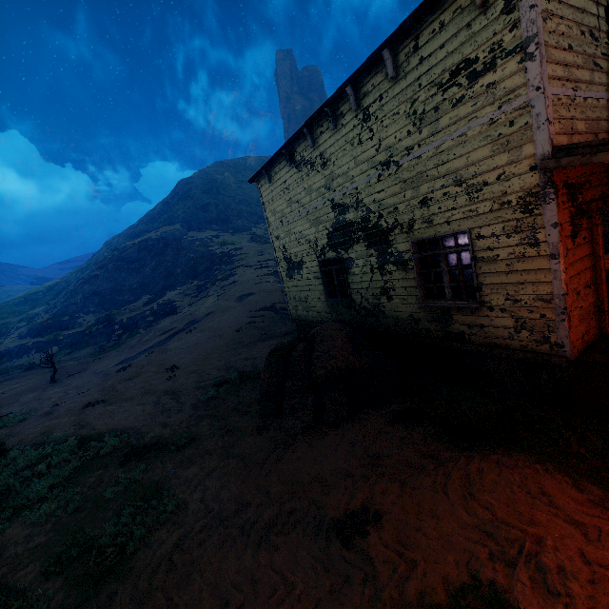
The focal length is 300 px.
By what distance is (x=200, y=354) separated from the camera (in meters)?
14.8

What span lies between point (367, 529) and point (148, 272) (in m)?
36.9

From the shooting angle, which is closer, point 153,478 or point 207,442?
point 153,478

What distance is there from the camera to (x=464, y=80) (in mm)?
5055

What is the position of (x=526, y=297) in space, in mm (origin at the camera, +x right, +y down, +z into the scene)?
(3785, -122, 5188)

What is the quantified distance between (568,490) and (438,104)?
247 inches

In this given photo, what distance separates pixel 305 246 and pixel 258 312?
9115 mm

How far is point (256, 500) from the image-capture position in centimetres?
486

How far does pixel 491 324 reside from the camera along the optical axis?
584cm

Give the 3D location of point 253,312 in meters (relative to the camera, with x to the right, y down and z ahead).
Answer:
(-3.19, 0.51, 19.11)

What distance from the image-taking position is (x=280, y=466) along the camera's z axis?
5.54 meters

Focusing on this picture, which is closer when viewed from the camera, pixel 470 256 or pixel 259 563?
pixel 259 563

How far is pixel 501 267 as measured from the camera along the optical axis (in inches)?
212

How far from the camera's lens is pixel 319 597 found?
10.9ft

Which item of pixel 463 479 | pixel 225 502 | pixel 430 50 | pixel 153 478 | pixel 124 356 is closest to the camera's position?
pixel 463 479

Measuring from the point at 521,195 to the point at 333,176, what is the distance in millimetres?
4896

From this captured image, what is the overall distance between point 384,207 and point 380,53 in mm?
2953

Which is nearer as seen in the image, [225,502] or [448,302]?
[225,502]

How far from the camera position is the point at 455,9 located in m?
4.88

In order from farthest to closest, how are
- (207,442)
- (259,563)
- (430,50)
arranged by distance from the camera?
(207,442)
(430,50)
(259,563)

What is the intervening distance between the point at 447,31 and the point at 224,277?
950 inches

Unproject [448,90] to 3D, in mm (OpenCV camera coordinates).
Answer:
(2517, -3730, 5316)

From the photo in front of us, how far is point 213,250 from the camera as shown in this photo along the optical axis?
1316 inches
